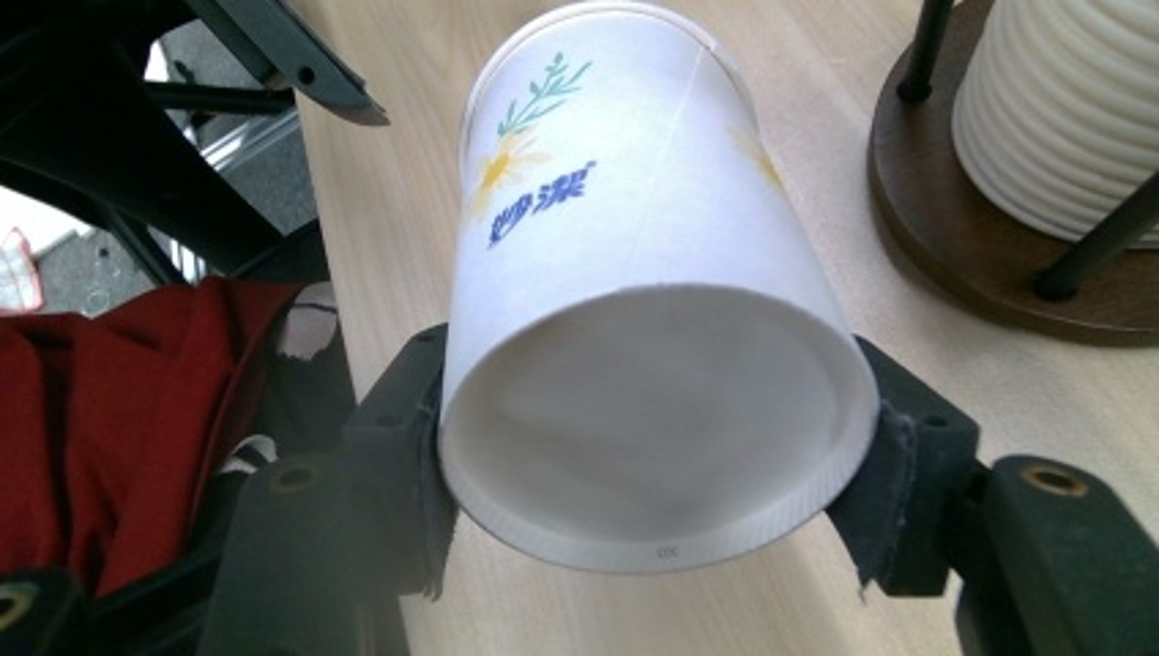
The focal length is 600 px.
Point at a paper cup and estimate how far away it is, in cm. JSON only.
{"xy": [662, 392], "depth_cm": 6.5}
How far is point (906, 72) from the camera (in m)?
0.17
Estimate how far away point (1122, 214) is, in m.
0.10
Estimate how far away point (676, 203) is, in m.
0.06
